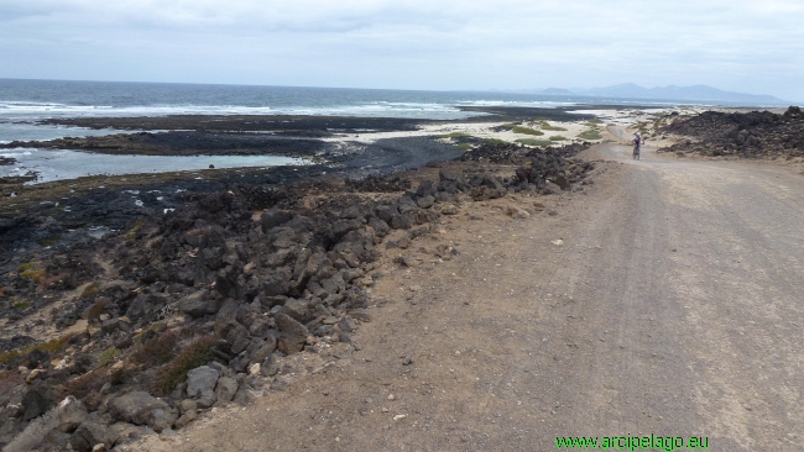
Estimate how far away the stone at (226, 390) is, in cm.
591.4
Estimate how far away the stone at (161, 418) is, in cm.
550.6
